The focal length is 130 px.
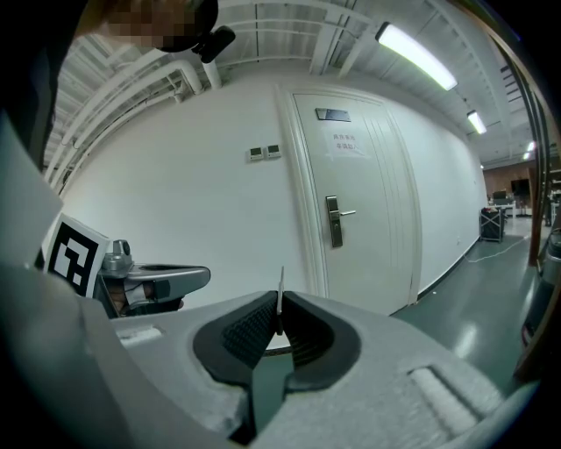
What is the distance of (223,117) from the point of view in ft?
2.364

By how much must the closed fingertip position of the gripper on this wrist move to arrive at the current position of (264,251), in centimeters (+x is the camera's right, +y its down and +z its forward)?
(-9.9, 10.6, 66.2)

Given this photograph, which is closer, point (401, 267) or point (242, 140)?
point (242, 140)

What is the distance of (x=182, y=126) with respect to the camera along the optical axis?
2.280 feet

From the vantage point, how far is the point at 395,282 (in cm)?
86.4

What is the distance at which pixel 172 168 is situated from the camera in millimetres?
700

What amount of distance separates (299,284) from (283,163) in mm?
757

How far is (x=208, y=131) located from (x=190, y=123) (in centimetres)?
18.7

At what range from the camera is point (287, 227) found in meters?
0.777

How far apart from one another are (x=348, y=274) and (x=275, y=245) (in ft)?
1.786

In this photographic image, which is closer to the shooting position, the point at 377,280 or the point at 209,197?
the point at 209,197

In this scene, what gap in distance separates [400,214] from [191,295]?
5.388ft

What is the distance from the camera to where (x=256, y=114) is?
73.9 cm

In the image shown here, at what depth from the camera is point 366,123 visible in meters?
0.807

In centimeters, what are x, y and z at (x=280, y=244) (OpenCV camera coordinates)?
(-0.8, 11.8, 77.7)

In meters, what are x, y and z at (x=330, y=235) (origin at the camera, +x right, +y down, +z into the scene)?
(0.307, 0.071, 0.808)

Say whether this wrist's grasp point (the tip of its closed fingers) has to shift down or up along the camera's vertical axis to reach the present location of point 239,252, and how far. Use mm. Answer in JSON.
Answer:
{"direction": "down", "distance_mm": 112}

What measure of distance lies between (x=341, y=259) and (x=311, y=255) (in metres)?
0.214

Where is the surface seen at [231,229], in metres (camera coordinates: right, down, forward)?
(-0.294, 0.030, 0.748)

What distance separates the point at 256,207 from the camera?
75.8cm

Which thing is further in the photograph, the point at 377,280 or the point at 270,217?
the point at 377,280

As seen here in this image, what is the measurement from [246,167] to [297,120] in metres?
0.478

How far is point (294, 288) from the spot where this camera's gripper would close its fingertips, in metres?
0.774

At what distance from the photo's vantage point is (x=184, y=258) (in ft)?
2.377

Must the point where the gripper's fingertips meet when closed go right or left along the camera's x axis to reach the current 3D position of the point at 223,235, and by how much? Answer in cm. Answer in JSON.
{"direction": "left", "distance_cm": 34.2}
